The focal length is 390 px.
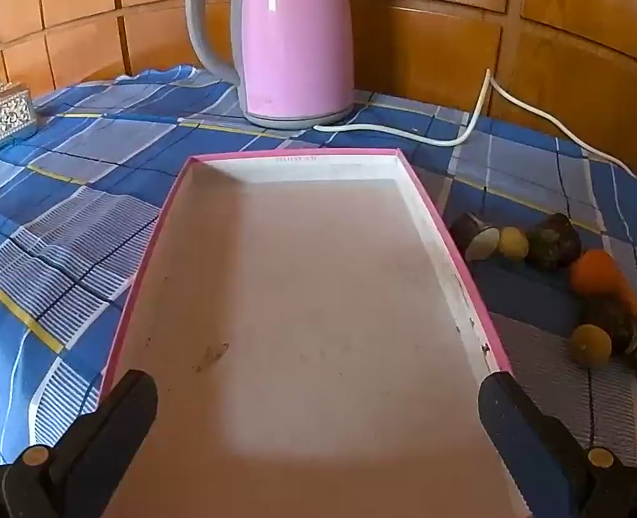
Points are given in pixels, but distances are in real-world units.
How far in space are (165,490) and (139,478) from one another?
1.4 cm

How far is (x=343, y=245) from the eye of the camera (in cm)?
27.0

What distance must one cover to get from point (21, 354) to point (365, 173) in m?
0.307

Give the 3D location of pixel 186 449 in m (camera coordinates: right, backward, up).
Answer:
(-0.062, -0.158, -0.089)

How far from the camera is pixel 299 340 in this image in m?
0.209

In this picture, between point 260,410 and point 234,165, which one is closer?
point 260,410

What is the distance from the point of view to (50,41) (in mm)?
755

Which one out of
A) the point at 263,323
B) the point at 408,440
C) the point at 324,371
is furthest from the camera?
the point at 263,323

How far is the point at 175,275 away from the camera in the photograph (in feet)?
0.806

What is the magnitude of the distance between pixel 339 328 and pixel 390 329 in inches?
1.12

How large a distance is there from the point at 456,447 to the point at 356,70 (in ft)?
1.790

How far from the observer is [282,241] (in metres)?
0.272

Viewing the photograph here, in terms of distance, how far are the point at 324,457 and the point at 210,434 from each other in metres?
0.055

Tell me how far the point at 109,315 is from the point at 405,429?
18.7 centimetres

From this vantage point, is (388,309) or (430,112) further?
(430,112)

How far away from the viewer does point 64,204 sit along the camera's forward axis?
32.8cm

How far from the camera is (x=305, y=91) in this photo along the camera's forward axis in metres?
0.405

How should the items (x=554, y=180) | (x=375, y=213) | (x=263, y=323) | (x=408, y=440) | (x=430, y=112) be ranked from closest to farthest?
(x=408, y=440) → (x=263, y=323) → (x=375, y=213) → (x=554, y=180) → (x=430, y=112)

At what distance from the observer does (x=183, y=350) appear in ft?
0.661

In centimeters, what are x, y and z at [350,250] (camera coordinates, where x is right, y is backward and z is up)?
(2.2, -26.4, 0.6)

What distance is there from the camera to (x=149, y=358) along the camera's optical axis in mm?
196

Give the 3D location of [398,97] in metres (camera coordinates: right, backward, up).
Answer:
(0.115, -0.515, 0.233)
